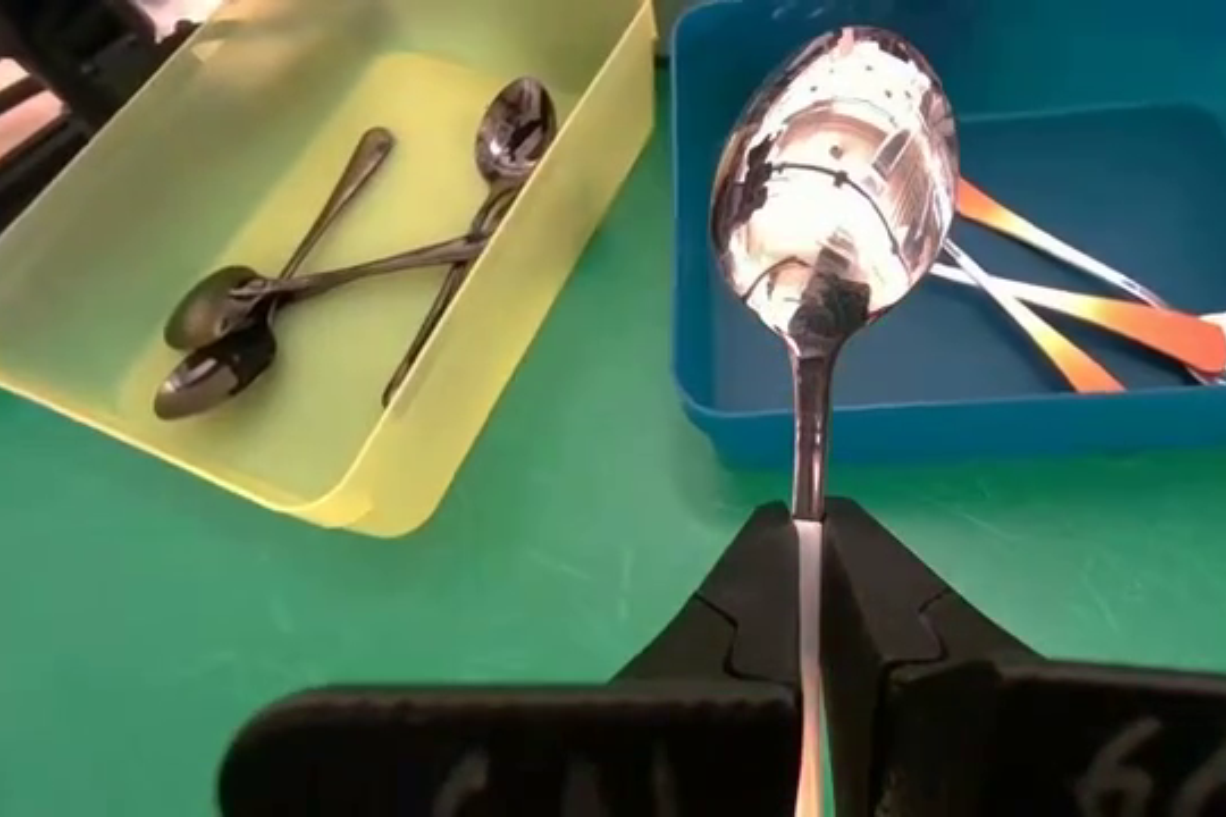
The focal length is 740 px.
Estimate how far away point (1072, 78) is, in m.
0.34
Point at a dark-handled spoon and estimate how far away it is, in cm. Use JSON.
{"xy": [511, 137], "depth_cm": 35.0}
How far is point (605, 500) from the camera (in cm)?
29.5
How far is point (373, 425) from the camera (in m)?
0.31
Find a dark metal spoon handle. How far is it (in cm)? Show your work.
Position in the image: (375, 144)
Endpoints: (286, 278), (384, 130)
Size in pixels = √((384 - 286)² + (278 - 130)²) = 178 px
Real size ≈ 9.2 cm
Distance from the camera = focal length · real size / size in pixels = 740 · 9.2 / 178 = 38.2 cm
